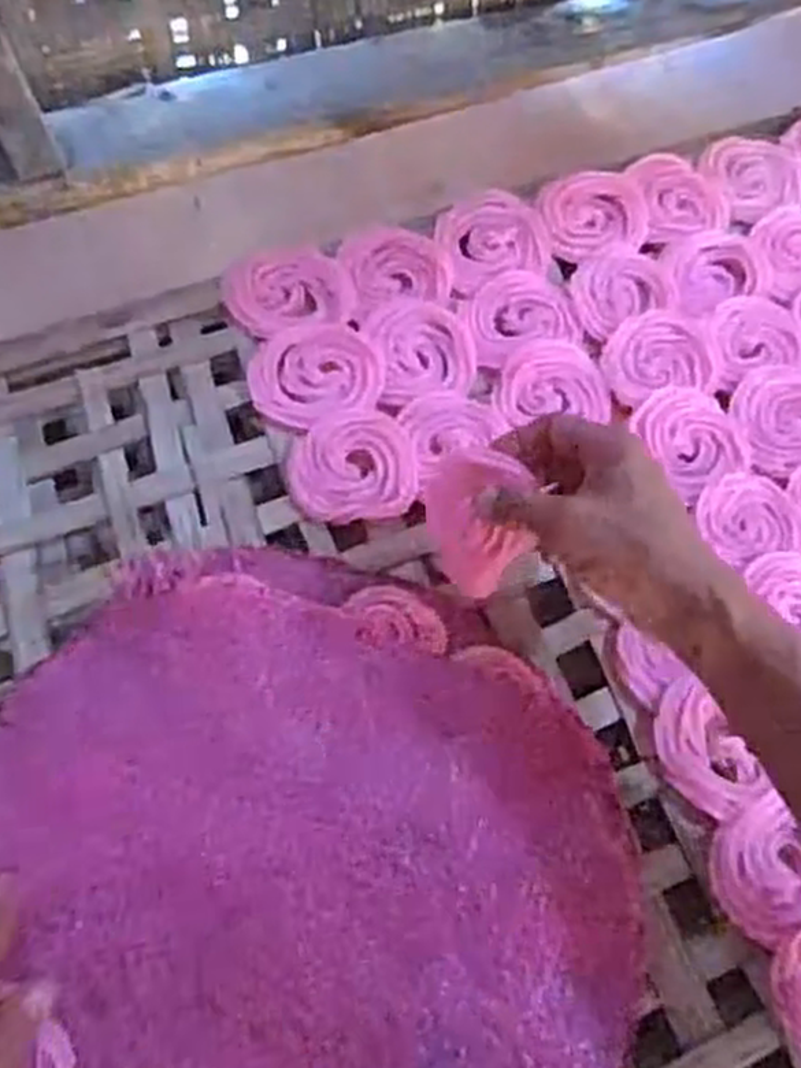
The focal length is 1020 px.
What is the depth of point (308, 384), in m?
0.622
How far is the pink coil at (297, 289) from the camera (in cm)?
64.7
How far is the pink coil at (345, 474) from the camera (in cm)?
59.3
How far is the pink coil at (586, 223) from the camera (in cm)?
69.7
